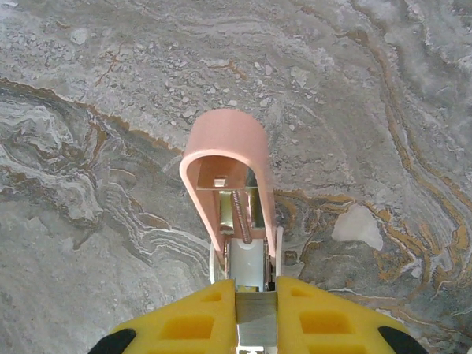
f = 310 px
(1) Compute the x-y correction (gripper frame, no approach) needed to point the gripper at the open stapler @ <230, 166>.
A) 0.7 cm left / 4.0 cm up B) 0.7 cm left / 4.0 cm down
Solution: A
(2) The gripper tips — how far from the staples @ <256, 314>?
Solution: 0.6 cm
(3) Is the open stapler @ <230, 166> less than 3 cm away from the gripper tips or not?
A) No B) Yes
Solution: A
